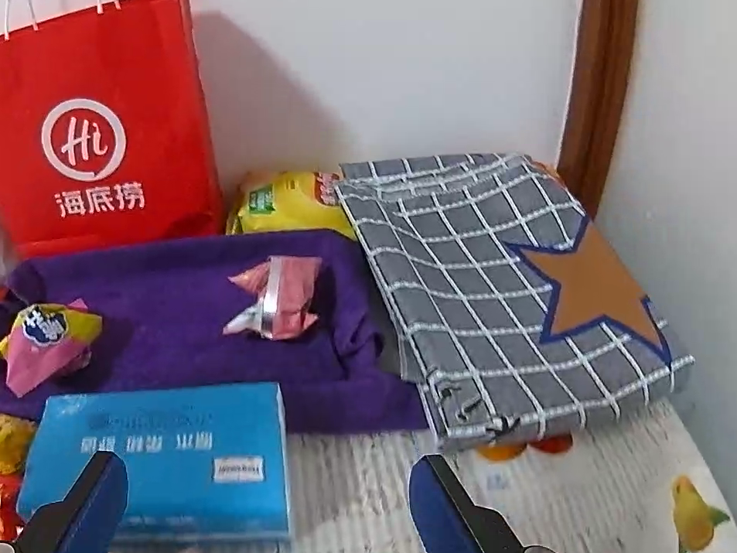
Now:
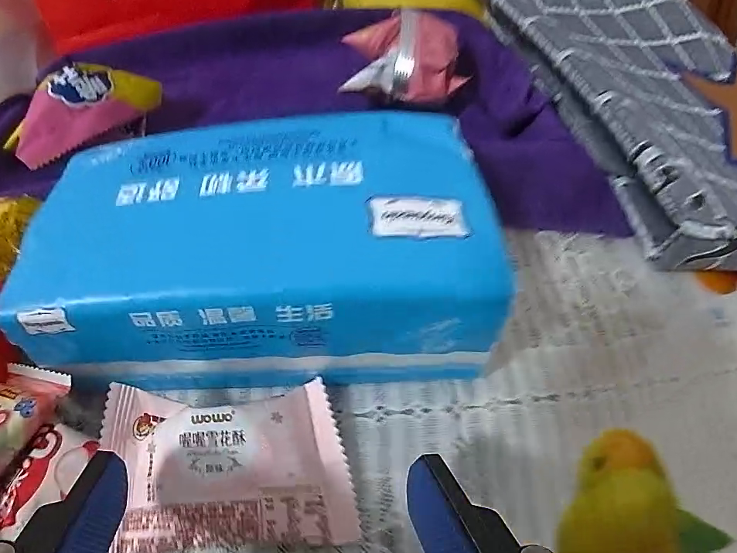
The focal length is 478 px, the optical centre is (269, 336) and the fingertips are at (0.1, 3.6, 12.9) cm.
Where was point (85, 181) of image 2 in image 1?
[59, 426]
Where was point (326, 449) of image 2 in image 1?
out of view
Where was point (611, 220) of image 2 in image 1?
[413, 419]
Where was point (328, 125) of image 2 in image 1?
[200, 397]
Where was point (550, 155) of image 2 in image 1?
[356, 390]
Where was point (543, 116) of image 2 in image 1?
[360, 353]
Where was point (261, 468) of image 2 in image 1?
out of view
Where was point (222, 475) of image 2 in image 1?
out of view
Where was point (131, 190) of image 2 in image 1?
[88, 441]
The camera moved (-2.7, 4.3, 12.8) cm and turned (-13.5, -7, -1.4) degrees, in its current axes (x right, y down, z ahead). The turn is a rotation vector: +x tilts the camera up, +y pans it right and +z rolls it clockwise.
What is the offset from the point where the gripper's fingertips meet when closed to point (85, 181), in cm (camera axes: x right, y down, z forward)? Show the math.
Same point in image 1: (59, 426)
Lens distortion: too large to triangulate
Depth by eye: about 15.7 cm
Right of the camera: about -6.6 cm
Down from the camera: about -5.6 cm
From the fingertips = (right, down, depth) - fingertips = (-6.6, -5.6, 15.7) - (0.1, 3.6, 12.9) = (-6.7, -9.2, 2.8) cm
Between the fingers? no
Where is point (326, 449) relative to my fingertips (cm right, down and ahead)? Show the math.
Same point in image 1: out of view, so can't triangulate
Depth by eye: about 14.1 cm
Right of the camera = (x - centre x) * depth / focal length = (326 - 269) * 14.1 / 478 = 1.7 cm
Down from the camera = (y - centre y) * depth / focal length = (449 - 336) * 14.1 / 478 = 3.3 cm
From the fingertips = (right, down, depth) - fingertips = (1.7, 3.3, 14.1) - (0.1, 3.6, 12.9) = (1.6, -0.3, 1.2) cm
Between the fingers? maybe
